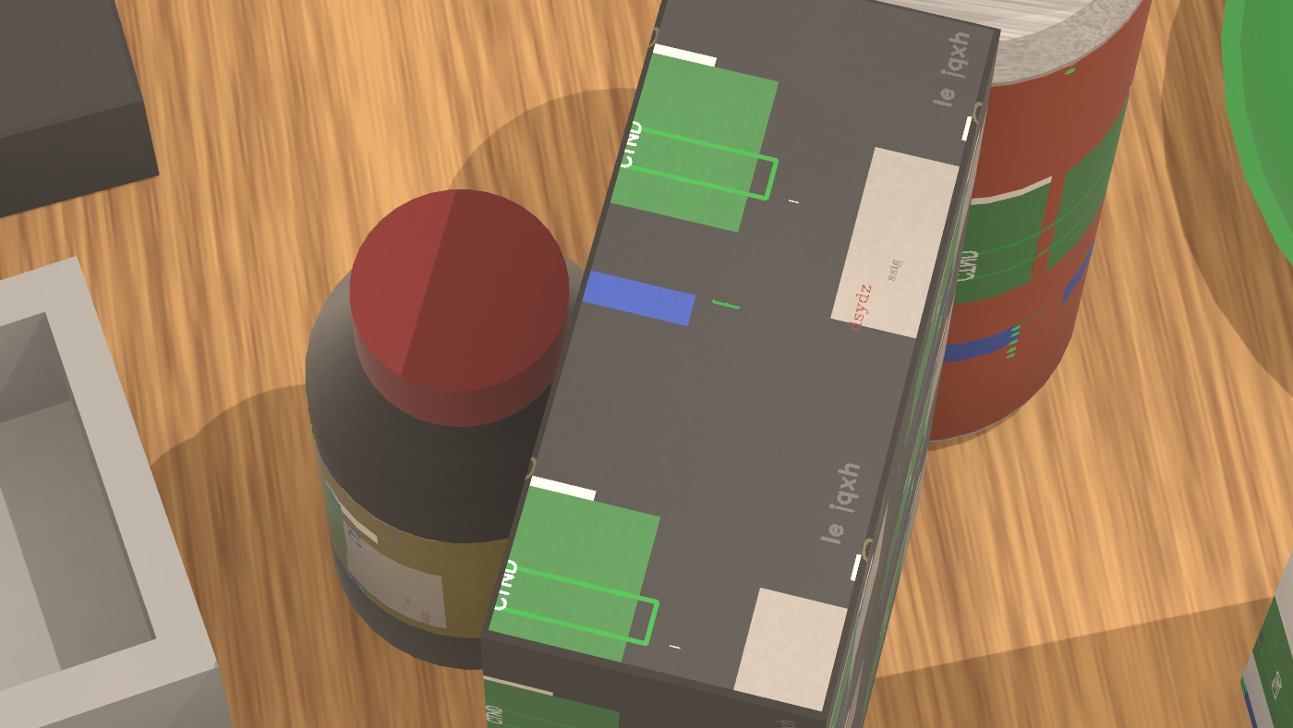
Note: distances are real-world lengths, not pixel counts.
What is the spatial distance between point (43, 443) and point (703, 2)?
190 mm

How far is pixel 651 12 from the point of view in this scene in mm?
741

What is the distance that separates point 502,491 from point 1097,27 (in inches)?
4.27

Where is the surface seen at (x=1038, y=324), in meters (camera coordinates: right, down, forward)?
(0.058, -0.006, 0.680)

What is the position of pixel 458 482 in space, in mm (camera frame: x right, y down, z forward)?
(-26, 16, 633)

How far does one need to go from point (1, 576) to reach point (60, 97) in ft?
0.244

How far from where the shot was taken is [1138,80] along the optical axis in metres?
0.737

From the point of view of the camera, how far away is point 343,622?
2.297 ft

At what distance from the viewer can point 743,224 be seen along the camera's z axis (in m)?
0.546

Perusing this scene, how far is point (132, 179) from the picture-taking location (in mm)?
727

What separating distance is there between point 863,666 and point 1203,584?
0.342 feet

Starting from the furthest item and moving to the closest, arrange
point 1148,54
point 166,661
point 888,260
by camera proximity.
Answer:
point 1148,54, point 166,661, point 888,260

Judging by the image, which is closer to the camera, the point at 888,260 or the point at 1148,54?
the point at 888,260

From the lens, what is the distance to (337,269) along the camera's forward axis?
0.723 meters

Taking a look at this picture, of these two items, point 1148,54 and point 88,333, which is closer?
point 88,333

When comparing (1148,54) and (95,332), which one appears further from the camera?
(1148,54)

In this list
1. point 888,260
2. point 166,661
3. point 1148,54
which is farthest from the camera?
point 1148,54

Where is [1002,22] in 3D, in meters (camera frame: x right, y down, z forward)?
(0.046, -0.044, 0.591)

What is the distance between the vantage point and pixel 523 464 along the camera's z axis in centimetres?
63.4

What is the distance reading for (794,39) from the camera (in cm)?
55.6

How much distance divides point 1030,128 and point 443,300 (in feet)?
0.272

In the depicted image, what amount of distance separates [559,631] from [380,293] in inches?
4.15

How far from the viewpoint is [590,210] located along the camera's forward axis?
0.727m
